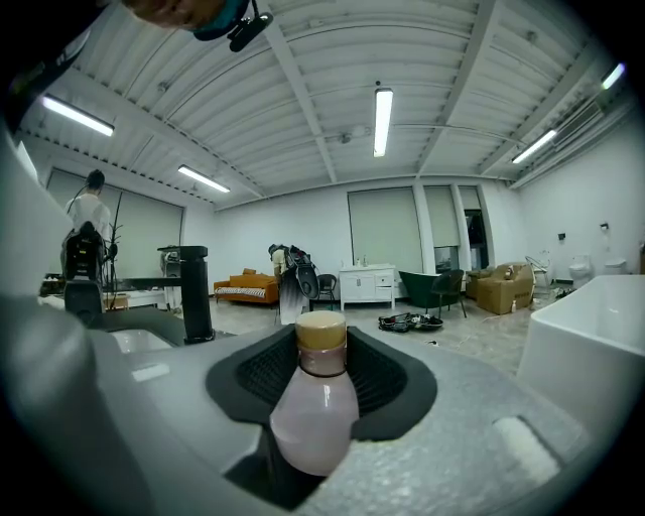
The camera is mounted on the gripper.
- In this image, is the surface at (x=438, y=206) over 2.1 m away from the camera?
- Yes
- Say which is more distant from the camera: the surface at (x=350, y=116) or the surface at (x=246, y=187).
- The surface at (x=246, y=187)
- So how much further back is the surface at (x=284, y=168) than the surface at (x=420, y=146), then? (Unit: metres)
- Approx. 0.68 m
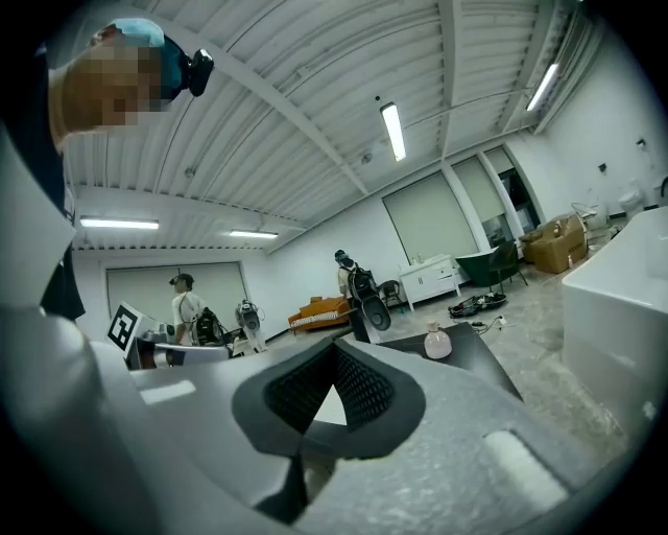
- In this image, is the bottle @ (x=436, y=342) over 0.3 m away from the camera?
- Yes
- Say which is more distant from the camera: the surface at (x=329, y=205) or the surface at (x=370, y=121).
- The surface at (x=329, y=205)
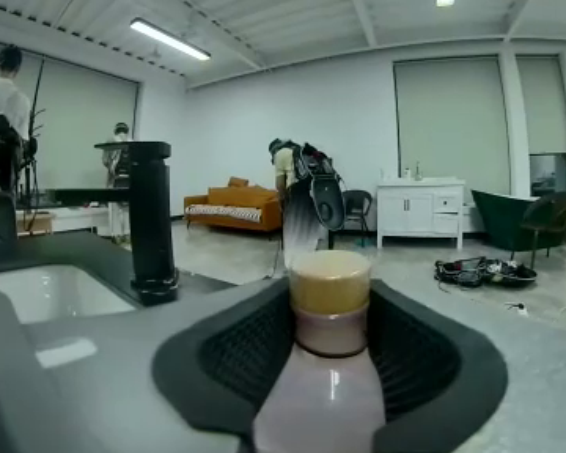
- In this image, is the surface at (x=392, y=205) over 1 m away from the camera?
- Yes
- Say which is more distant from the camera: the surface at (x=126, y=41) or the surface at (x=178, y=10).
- The surface at (x=126, y=41)
